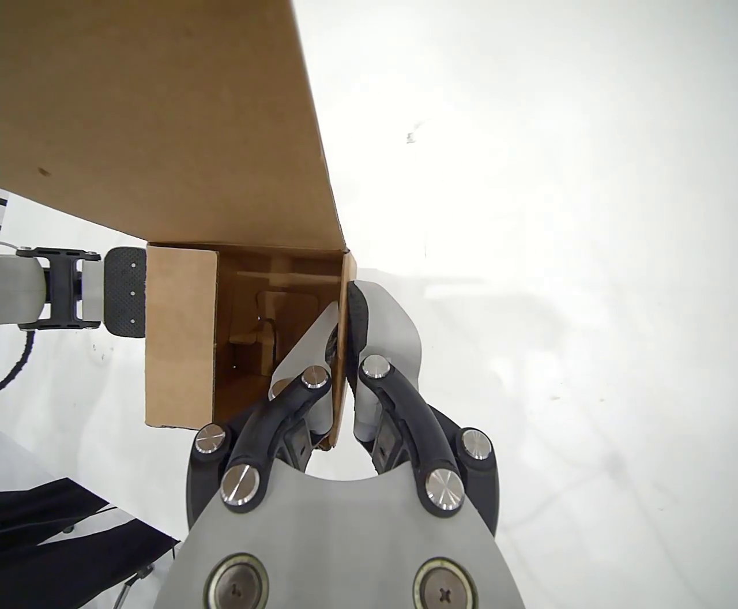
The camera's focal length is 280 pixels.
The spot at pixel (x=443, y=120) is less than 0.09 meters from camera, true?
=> No.
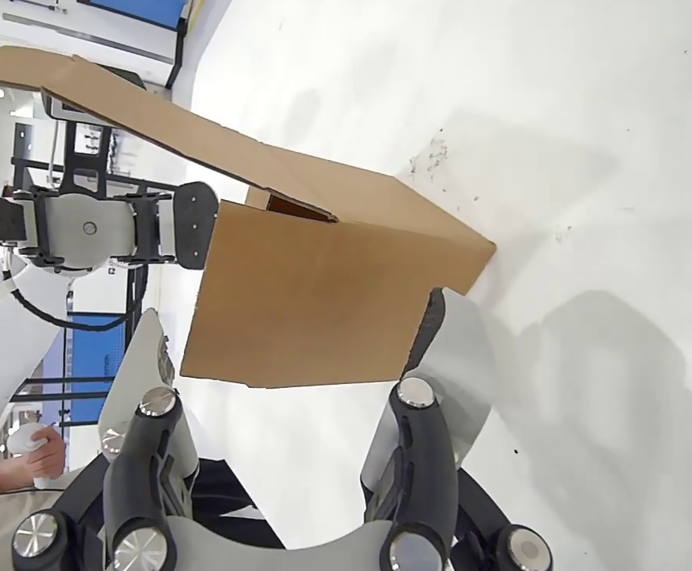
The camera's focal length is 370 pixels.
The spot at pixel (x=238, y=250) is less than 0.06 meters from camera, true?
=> No.
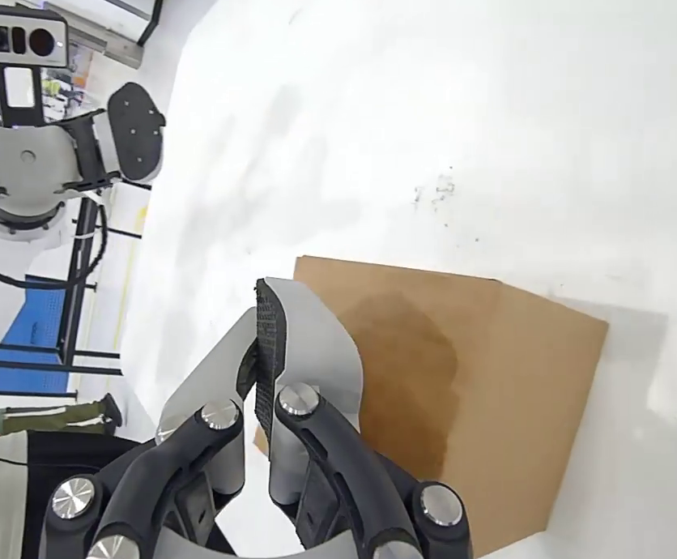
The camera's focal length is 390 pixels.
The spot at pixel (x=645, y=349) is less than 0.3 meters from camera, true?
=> Yes.
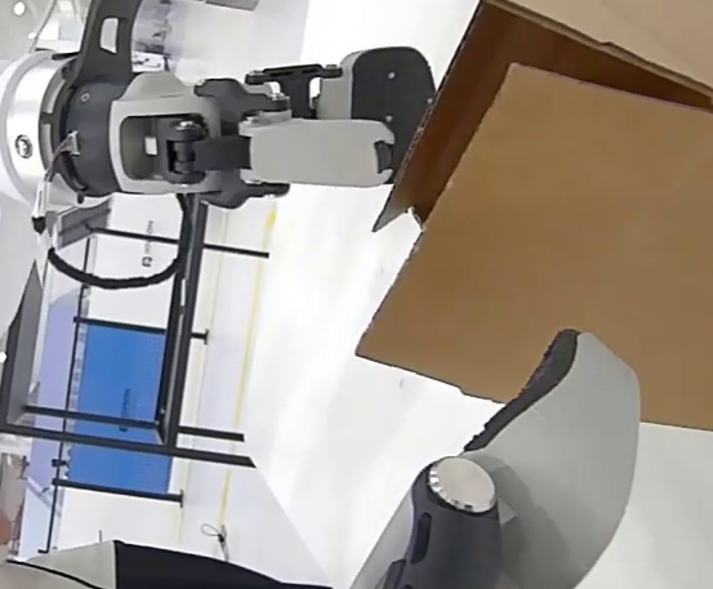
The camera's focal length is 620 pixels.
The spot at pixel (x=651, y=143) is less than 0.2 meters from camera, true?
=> Yes.
